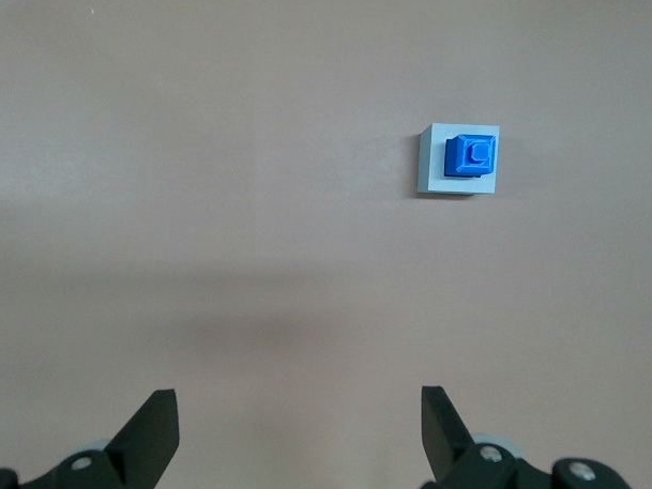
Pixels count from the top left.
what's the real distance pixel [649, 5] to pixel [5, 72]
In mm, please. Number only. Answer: 982
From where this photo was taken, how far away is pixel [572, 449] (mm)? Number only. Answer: 671
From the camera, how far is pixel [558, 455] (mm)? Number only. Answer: 673
